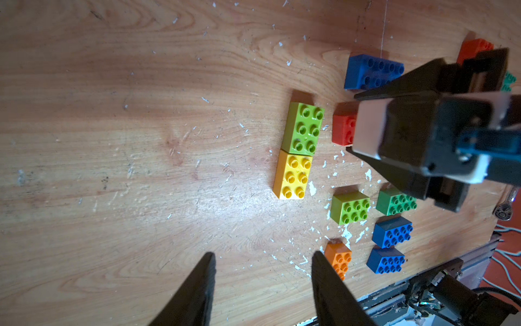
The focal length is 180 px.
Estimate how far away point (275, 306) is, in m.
0.27
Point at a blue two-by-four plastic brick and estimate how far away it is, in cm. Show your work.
Location: (391, 232)
Edge pixels: (372, 238), (412, 226)
Size in pixels = sqrt((412 - 372)^2 + (238 - 226)^2) = 42 px
Real size ≈ 7.0 cm
Depth = focal length * real size / size in pixels = 180 * 7.0 / 42 = 30.0 cm
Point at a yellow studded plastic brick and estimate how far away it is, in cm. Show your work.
Location: (294, 165)
Edge pixels: (287, 199), (296, 154)
Size in pixels = sqrt((296 - 287)^2 + (199 - 154)^2) = 46 px
Real size ≈ 4.7 cm
Depth = focal length * real size / size in pixels = 180 * 4.7 / 46 = 18.4 cm
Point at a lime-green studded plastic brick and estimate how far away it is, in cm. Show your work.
Location: (304, 116)
Edge pixels: (286, 126), (319, 133)
Size in pixels = sqrt((319 - 286)^2 + (133 - 126)^2) = 34 px
Real size ≈ 3.6 cm
Depth = focal length * real size / size in pixels = 180 * 3.6 / 34 = 19.1 cm
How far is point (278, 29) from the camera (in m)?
0.17
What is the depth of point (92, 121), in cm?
14.1
